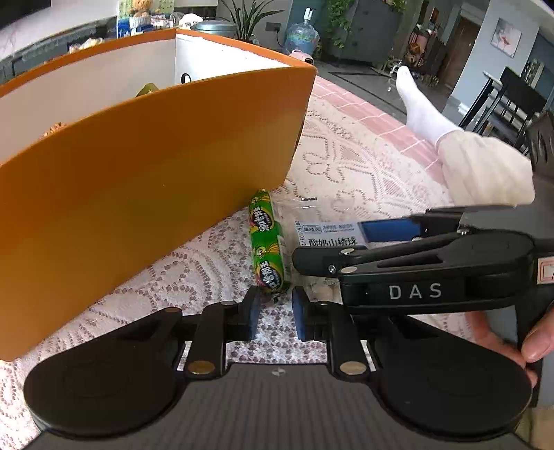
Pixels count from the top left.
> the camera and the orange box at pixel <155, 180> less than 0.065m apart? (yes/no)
No
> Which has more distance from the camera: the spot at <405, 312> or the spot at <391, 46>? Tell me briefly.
the spot at <391, 46>
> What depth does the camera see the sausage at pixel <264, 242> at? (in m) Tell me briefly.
Roughly 0.168m.
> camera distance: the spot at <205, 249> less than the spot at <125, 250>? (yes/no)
No
